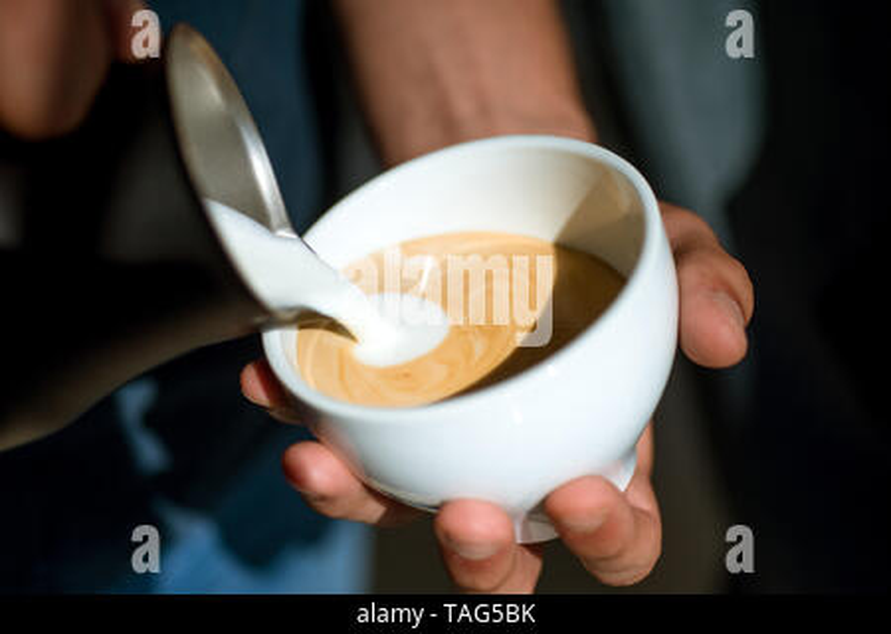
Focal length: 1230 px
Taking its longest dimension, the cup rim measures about 10cm.
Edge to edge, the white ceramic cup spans 10cm.
